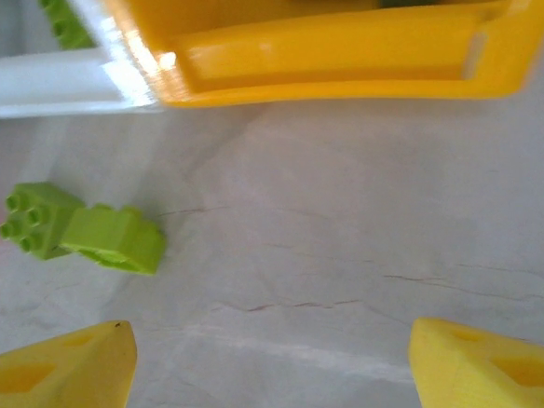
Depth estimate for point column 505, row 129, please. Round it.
13 centimeters
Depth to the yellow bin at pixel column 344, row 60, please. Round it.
11 centimeters
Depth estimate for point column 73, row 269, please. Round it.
21 centimeters
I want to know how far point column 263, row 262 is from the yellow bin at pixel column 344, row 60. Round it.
9 centimeters
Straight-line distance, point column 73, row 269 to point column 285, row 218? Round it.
13 centimeters
